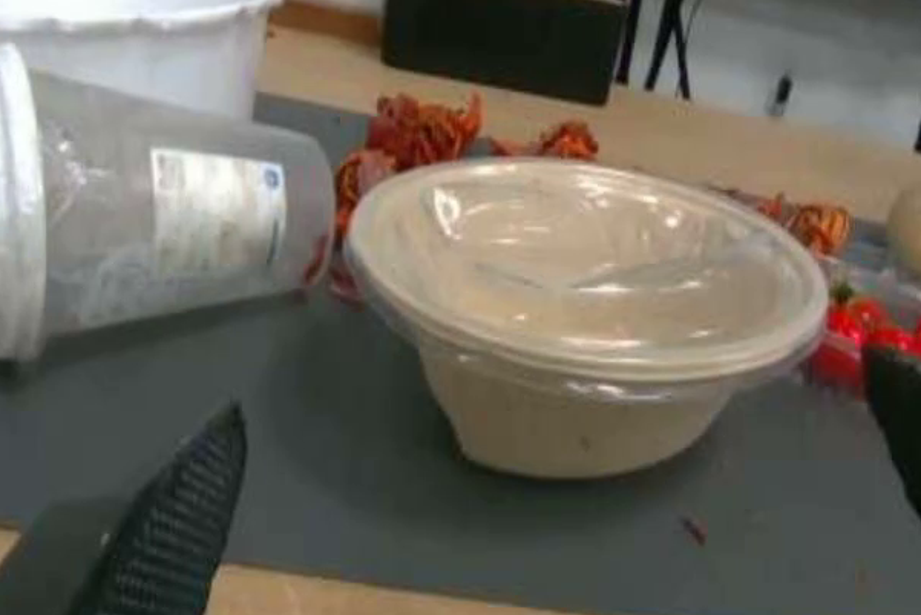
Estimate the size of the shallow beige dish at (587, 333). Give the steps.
True span ~ 13.3 cm
Opposite edges: (587, 164), (587, 476)
Span in pixels = 476 - 164 = 312 px
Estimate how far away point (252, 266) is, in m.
0.33
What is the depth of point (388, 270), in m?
0.26
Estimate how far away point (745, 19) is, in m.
2.85
